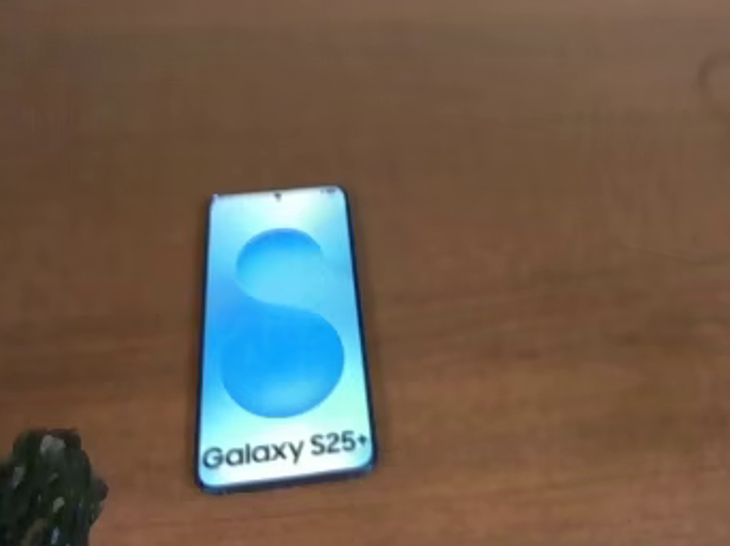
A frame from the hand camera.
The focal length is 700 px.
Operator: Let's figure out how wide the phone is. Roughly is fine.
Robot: 3 in
